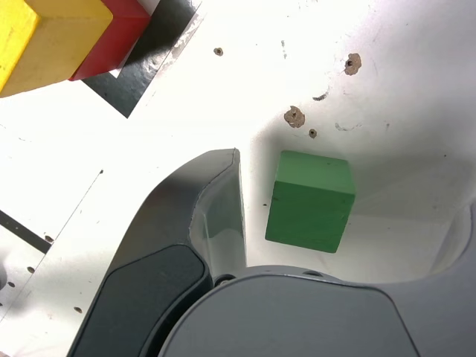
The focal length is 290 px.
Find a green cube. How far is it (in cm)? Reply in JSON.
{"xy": [311, 201], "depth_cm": 14.7}
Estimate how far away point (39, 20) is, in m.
0.090
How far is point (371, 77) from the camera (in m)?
0.150
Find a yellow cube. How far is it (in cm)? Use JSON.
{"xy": [42, 36], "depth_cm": 9.6}
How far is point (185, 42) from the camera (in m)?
0.160
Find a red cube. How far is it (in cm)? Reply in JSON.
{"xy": [114, 33], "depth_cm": 13.5}
